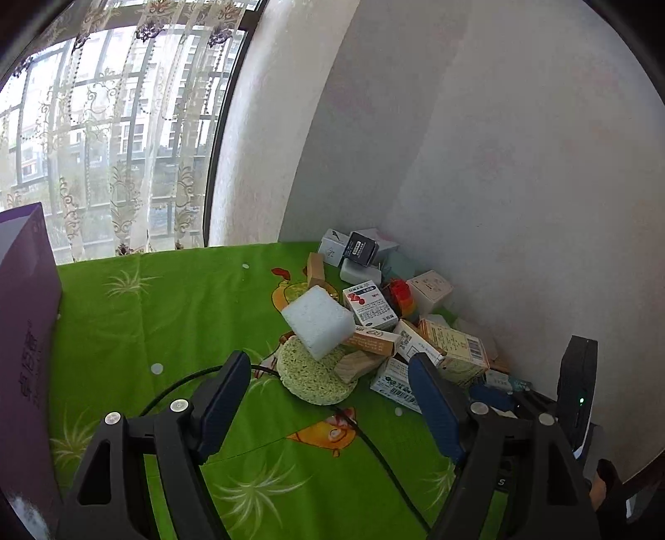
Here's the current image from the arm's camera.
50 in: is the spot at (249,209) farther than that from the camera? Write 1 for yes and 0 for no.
0
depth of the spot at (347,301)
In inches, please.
It's about 12.0 in away.
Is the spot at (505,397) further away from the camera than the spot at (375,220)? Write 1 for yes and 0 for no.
0
